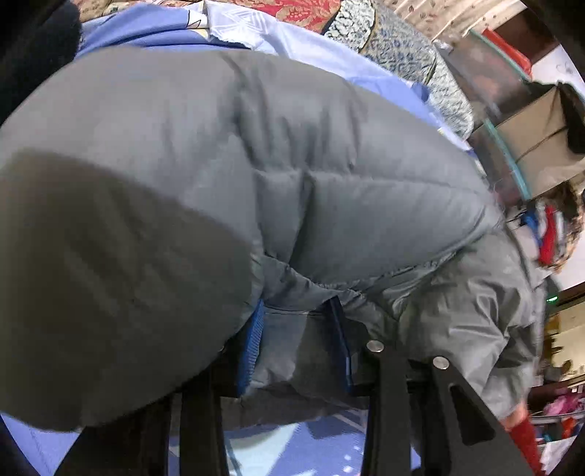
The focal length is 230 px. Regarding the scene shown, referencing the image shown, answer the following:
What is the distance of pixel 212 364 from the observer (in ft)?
0.21

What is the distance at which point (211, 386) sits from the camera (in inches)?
2.14

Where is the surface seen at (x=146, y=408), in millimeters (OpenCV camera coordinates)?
(-43, 47, 43)

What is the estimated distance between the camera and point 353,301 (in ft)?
0.36

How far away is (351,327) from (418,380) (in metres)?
0.04

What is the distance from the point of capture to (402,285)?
4.54 inches

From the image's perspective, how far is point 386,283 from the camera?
11.3 centimetres

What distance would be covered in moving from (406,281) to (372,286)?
0.079ft

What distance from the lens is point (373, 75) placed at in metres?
0.31

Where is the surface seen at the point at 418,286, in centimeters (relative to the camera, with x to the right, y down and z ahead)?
(7.5, 2.2, 11.8)

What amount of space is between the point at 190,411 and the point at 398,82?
0.54 m

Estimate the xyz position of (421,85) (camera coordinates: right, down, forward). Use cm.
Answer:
(32.9, -41.7, 38.9)

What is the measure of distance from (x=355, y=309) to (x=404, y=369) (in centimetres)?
5.2

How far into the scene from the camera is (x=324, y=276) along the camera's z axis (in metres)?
0.10

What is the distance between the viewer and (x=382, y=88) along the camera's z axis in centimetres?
31.7

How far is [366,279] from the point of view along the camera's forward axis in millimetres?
110

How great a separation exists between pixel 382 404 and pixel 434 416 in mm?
19

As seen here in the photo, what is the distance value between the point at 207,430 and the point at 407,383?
0.06 meters
